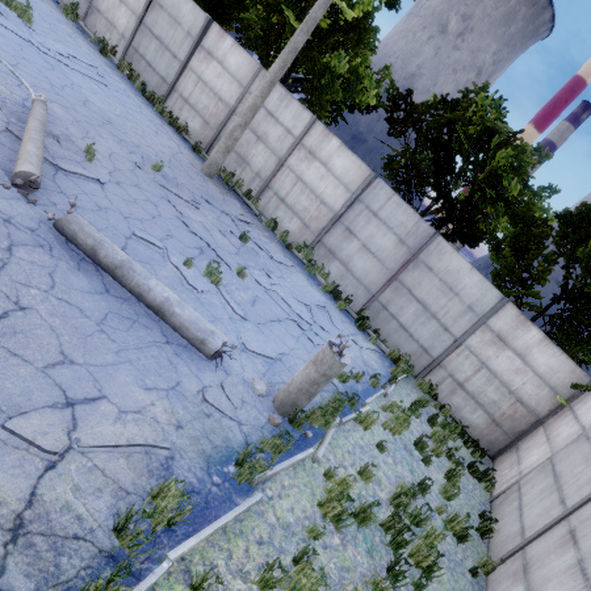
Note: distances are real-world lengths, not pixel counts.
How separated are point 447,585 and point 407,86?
85.7 metres

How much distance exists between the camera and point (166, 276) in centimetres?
779

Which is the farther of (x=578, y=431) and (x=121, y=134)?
(x=121, y=134)

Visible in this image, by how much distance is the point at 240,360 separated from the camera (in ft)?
23.7

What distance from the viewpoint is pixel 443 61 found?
7778cm

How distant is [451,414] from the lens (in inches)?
503

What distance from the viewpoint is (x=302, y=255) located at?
14730 millimetres

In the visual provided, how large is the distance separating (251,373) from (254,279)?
3852 millimetres

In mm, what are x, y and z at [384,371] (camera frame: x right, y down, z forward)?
(2585, 2208, 11863)

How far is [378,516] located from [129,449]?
11.8 feet

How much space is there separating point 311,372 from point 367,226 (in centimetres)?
888

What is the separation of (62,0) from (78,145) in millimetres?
15278

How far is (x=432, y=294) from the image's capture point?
1312cm

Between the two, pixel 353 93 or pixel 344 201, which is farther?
pixel 353 93

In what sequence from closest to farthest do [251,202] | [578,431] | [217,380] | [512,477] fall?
[217,380]
[578,431]
[512,477]
[251,202]

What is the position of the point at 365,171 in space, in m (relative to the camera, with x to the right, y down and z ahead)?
(2.35, -4.02, 14.17)

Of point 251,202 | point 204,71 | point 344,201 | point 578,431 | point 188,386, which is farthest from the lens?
point 204,71

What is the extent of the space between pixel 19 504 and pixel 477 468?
1001cm

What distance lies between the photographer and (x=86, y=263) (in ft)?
21.4

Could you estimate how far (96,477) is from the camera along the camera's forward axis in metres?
3.95

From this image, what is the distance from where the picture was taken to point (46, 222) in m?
6.69

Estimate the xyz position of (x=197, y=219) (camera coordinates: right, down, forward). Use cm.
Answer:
(-241, -184, 1098)

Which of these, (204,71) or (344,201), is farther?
(204,71)
